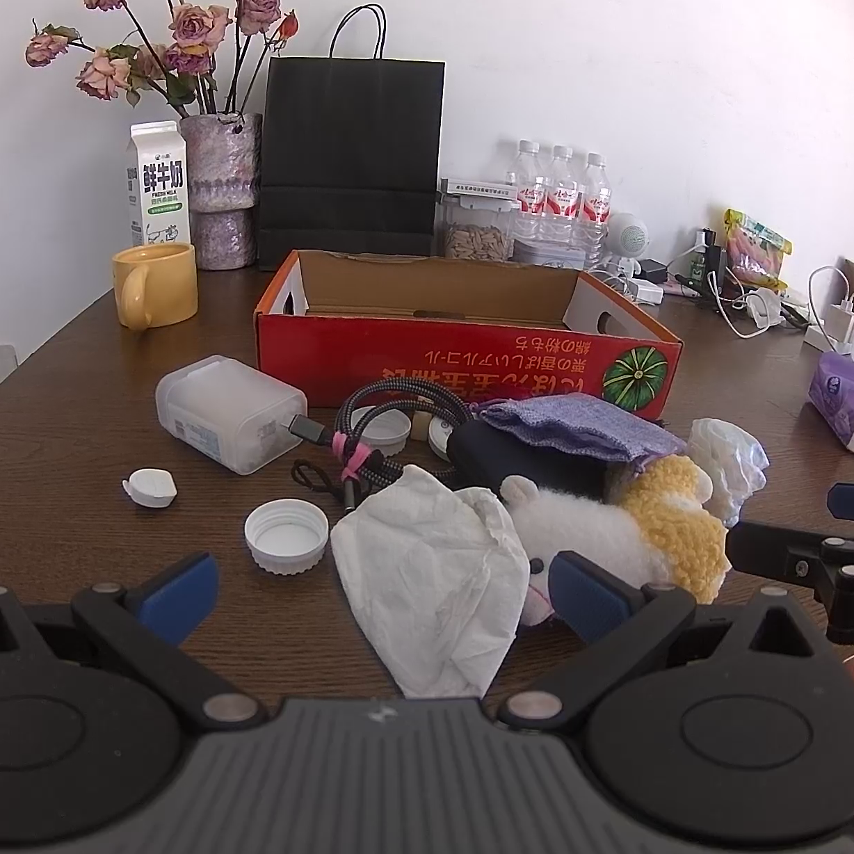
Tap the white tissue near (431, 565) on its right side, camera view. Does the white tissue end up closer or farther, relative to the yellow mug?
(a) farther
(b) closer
(b) closer
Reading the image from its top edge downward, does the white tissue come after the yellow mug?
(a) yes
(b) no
(a) yes
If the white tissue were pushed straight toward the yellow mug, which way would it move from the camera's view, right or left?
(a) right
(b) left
(b) left
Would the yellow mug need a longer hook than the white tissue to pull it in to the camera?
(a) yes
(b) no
(a) yes
